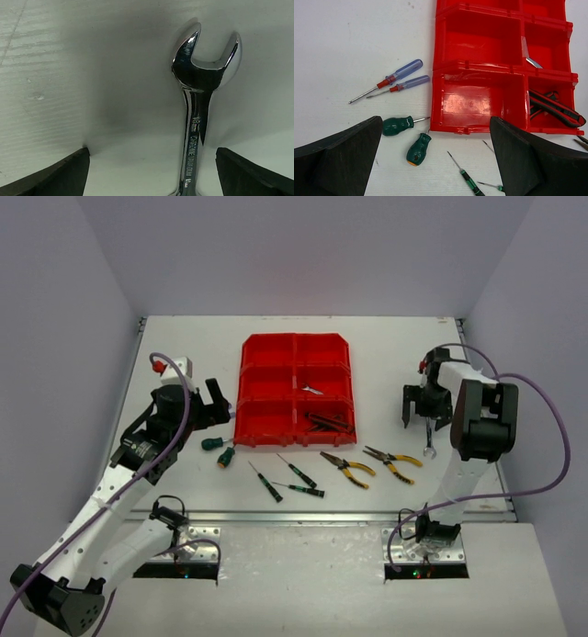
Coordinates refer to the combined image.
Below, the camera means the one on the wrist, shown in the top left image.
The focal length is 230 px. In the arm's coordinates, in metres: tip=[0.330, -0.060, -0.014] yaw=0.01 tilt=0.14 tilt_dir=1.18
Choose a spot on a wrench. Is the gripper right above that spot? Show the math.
Wrench: pixel (192, 134)
Going straight down, the gripper lands at: (151, 149)
Offset right in the picture ≈ 0.025 m
Offset up in the picture ≈ 0.017 m
Picture right, in the arm's axes = (cos(yaw), sin(yaw)) = (cos(0.01), sin(0.01)) = (1.000, 0.010)
Picture up, in the arm's axes = (-sin(yaw), cos(yaw)) = (-0.010, 1.000)
Move = offset right · picture right + offset up · picture up = 0.025 · (1.000, 0.010) + 0.017 · (-0.010, 1.000) = (0.025, 0.017) m
Target = tip + move = (0.330, -0.060) + (0.025, 0.017) = (0.355, -0.043) m
Length of the move = √(0.025² + 0.017²) = 0.030 m
Lined up (within 0.02 m)? 0.030 ≥ 0.02, so no
